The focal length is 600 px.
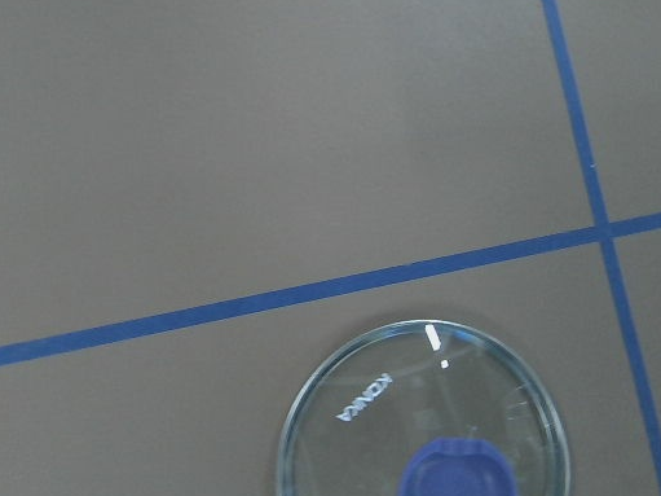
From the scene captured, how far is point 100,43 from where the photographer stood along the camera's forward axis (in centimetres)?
35.1

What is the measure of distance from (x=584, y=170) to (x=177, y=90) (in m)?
0.264

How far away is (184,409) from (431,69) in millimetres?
257

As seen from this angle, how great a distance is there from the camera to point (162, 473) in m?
0.341

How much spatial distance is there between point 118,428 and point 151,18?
240 mm

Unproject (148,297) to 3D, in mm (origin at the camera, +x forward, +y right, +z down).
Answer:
(346, -106, 28)

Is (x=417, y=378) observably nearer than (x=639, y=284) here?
Yes

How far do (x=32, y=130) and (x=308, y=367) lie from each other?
21.1 centimetres

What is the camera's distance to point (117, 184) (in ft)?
1.140

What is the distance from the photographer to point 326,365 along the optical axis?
0.359 meters

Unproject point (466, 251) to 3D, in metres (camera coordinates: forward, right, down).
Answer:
(0.378, 0.085, 0.002)

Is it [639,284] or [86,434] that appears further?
[639,284]

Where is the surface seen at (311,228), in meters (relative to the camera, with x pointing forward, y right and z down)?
(0.364, -0.012, -0.012)

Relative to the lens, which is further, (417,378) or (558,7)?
(558,7)

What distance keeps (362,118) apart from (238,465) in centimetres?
22.0

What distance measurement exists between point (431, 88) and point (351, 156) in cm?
6.9

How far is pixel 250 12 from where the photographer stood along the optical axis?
0.366m

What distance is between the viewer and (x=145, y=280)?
34.6 centimetres

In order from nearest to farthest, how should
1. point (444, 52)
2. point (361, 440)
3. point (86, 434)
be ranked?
point (86, 434) < point (361, 440) < point (444, 52)

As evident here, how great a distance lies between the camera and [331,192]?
367 millimetres

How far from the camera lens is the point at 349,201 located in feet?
1.209

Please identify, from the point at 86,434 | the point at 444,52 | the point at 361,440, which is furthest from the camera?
the point at 444,52

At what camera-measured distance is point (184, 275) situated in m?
0.350
